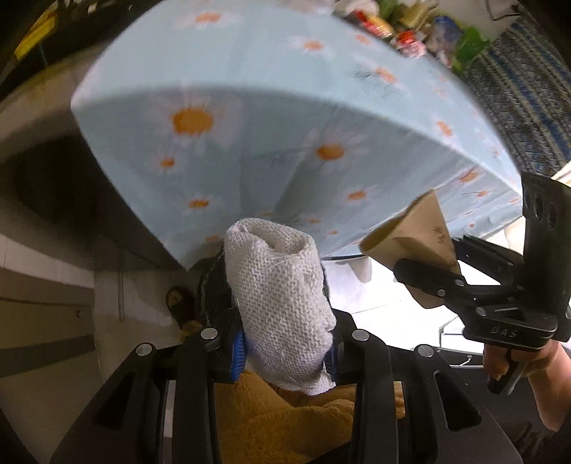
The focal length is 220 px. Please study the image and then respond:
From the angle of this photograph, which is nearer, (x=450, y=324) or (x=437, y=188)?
(x=437, y=188)

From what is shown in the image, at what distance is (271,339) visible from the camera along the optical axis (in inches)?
2.98

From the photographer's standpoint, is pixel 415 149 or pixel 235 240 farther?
pixel 415 149

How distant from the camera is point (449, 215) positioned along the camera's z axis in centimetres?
34.4

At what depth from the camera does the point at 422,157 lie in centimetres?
16.6

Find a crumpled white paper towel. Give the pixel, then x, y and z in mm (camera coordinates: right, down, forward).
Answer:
[281,296], at (-2, 20, 76)

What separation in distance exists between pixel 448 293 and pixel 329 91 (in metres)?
0.14

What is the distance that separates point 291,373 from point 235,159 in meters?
0.15

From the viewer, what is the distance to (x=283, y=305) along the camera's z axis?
2.96 inches

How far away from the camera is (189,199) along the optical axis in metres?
0.21

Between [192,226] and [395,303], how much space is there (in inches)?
45.72

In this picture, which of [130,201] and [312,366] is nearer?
[312,366]

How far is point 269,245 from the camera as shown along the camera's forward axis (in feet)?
0.30

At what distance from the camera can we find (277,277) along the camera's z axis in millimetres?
78

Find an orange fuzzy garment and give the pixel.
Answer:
[285, 417]

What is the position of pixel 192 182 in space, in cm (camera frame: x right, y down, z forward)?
(-8.5, -5.1, 18.3)

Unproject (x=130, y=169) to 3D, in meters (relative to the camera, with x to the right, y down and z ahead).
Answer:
(-0.123, -0.055, 0.136)

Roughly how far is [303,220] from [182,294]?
0.70 metres

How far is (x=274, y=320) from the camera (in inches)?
2.97
